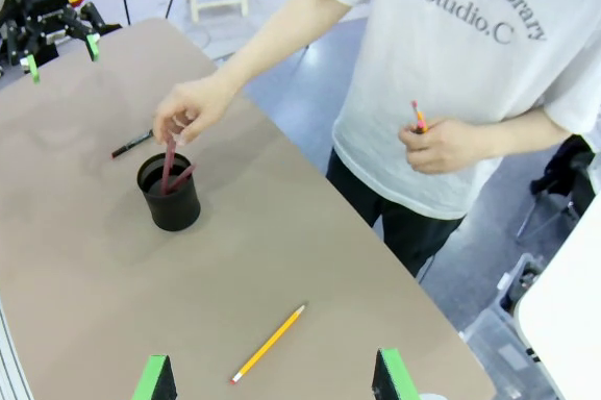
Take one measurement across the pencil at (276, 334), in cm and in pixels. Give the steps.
Actual span ~ 15.5 cm
Edges: (231, 384), (305, 304)
Apparent span = sqrt((305 - 231)**2 + (384 - 304)**2) = 109 px
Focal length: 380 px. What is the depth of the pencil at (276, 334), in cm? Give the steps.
Depth = focal length * actual span / apparent span = 380 * 15.5 / 109 = 54.0 cm
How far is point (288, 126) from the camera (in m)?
2.01
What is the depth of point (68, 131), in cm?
69.8
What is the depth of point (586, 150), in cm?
138.3
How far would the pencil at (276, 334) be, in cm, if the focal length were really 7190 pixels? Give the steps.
Depth = focal length * actual span / apparent span = 7190 * 15.5 / 109 = 1022.4 cm
